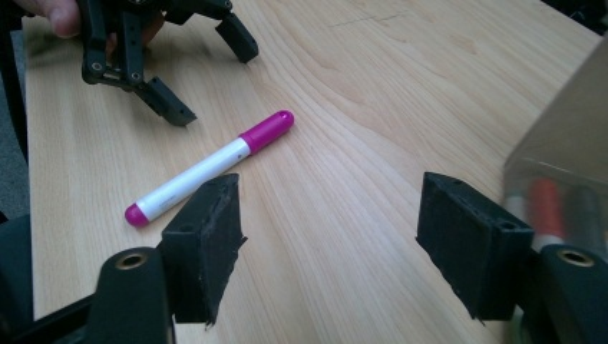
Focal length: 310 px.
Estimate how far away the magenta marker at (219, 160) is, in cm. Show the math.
Actual span ≈ 13.3 cm
Endpoints: (128, 221), (292, 113)
Span in the image = √((292 - 128)² + (221 - 113)²) = 196 px
Depth = focal length × actual span / span in the image = 310 × 13.3 / 196 = 21.0 cm
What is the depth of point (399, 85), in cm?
29.5
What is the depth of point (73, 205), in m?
0.200
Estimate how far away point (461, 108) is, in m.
0.284
